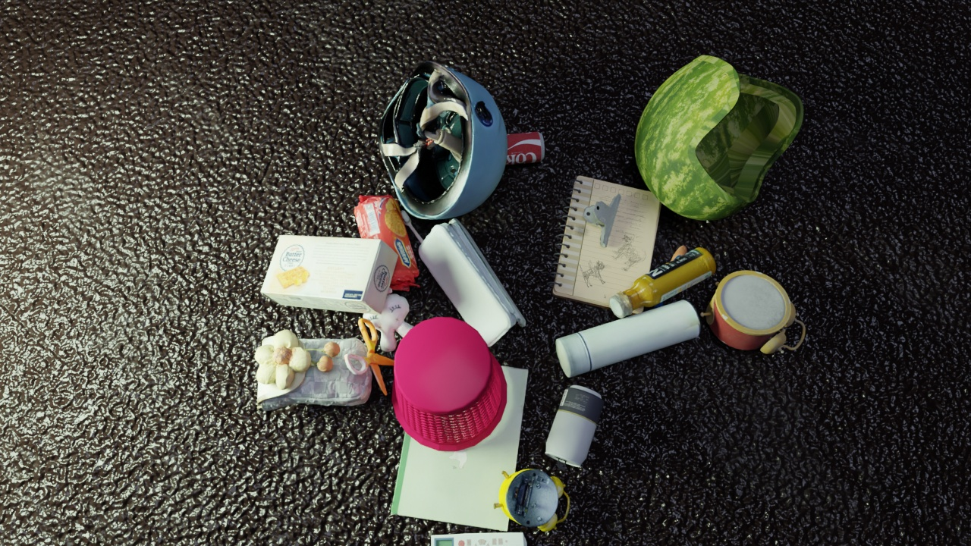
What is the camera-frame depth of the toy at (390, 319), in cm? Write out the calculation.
Edge pixels: (396, 294), (384, 352)
True size across the line of sight ≈ 9.4 cm
Apparent size = √((396 − 384)² + (352 − 294)²) = 59 px
Focal length ≈ 700 px
Distance = focal length × true size / apparent size = 700 × 9.4 / 59 = 111.5 cm
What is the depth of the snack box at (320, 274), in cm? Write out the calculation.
Edge pixels: (268, 267), (392, 278)
True size across the line of sight ≈ 19.6 cm
Apparent size = √((392 − 268)² + (278 − 267)²) = 124 px
Distance = focal length × true size / apparent size = 700 × 19.6 / 124 = 110.6 cm
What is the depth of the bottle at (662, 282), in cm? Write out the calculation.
Edge pixels: (610, 309), (713, 256)
True size across the line of sight ≈ 19.0 cm
Apparent size = √((713 − 610)² + (309 − 256)²) = 116 px
Distance = focal length × true size / apparent size = 700 × 19.0 / 116 = 114.7 cm
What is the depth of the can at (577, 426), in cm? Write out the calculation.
Edge pixels: (587, 388), (561, 462)
True size across the line of sight ≈ 12.3 cm
Apparent size = √((587 − 561)² + (462 − 388)²) = 78 px
Distance = focal length × true size / apparent size = 700 × 12.3 / 78 = 110.4 cm
